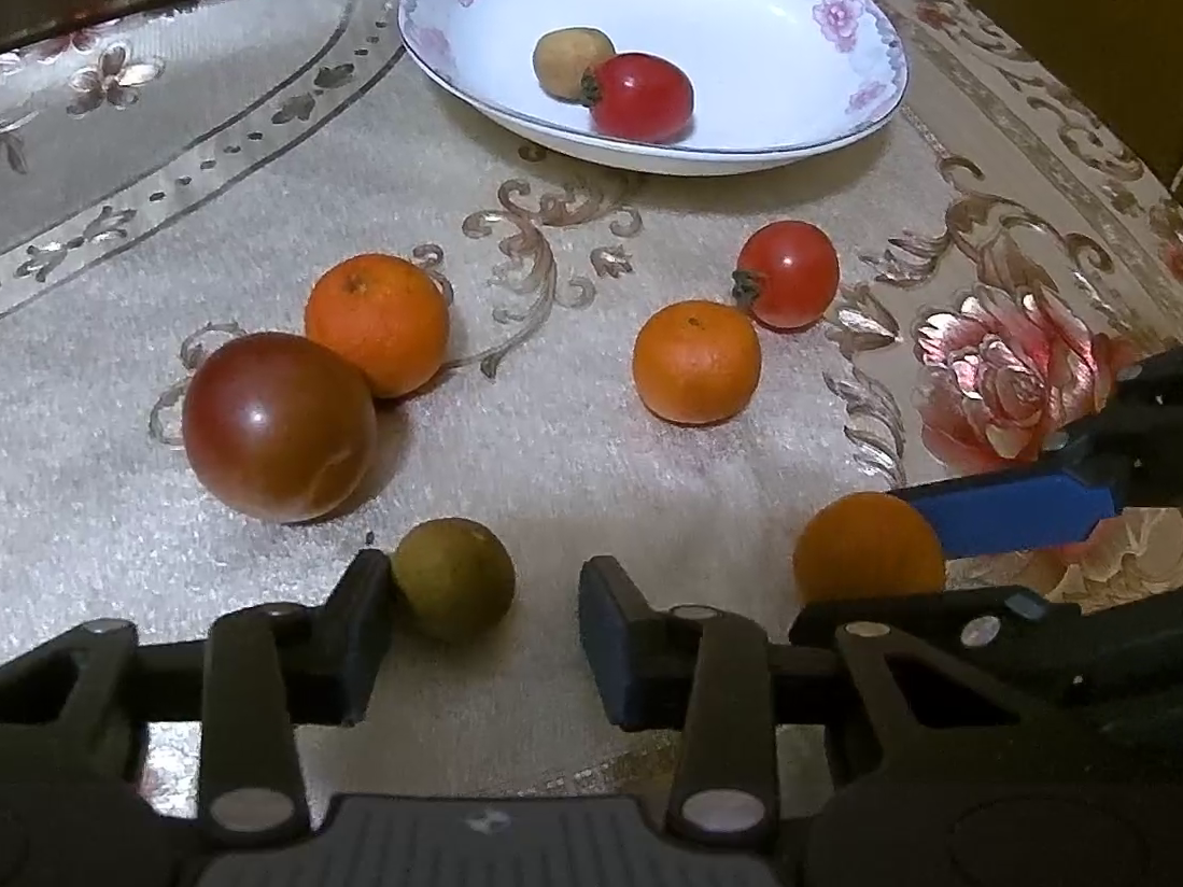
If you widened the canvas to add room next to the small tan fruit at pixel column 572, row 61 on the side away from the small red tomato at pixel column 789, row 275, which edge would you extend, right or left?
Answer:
left
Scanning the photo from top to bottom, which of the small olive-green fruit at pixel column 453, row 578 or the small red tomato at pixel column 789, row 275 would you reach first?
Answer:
the small red tomato
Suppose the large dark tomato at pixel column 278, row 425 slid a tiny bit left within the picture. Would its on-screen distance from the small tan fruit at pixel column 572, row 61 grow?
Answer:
yes
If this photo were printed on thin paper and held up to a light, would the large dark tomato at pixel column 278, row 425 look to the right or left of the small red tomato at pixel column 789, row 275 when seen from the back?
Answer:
right
